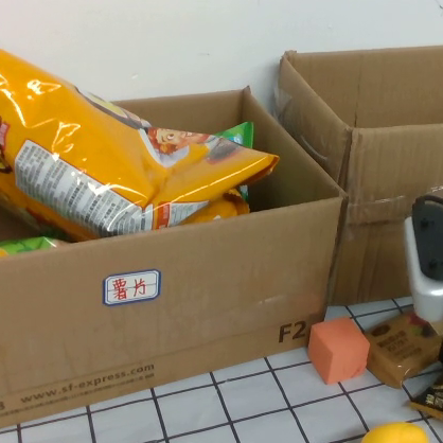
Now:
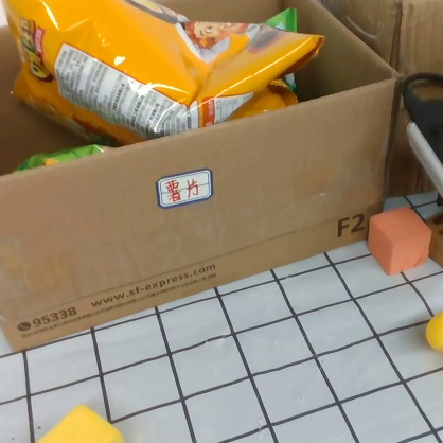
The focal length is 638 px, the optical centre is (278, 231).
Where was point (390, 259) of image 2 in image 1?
[329, 368]
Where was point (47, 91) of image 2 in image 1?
[3, 182]
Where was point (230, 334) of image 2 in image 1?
[163, 439]
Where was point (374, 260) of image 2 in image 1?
[313, 368]
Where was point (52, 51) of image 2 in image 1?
[14, 145]
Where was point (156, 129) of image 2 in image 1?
[109, 228]
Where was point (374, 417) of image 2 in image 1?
out of view
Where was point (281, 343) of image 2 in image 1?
out of view
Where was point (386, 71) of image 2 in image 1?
[334, 190]
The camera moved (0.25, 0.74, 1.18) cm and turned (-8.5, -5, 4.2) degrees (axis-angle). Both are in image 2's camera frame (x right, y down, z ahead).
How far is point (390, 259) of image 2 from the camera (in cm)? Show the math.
Match in image 1: (329, 368)
Lens distortion: small
With the camera's turn undone = (329, 368) rotated by (8.5, 5, -4.2) degrees = (390, 266)
Shift in y = 266 - 259 = 7 px, too small to triangulate
Depth ≈ 50.8 cm
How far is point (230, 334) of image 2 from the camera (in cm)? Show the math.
Match in image 1: (163, 439)
Lens distortion: small
With the camera's turn undone = (163, 439) rotated by (8.5, 5, -4.2) degrees = (234, 342)
Shift in y = 342 - 334 = 8 px, too small to triangulate
Depth ≈ 47.6 cm
